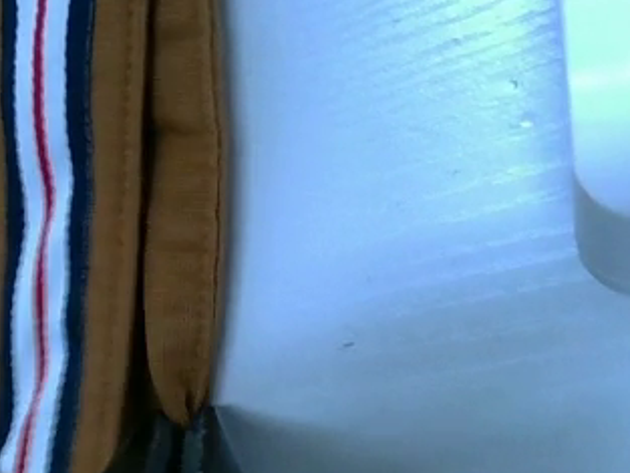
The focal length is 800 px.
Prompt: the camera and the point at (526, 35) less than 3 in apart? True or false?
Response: False

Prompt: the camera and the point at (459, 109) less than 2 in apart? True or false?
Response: False

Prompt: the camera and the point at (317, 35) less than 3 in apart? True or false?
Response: False

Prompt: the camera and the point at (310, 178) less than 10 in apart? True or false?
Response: True

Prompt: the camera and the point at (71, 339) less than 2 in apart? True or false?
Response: False

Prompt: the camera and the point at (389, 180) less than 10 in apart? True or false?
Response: True

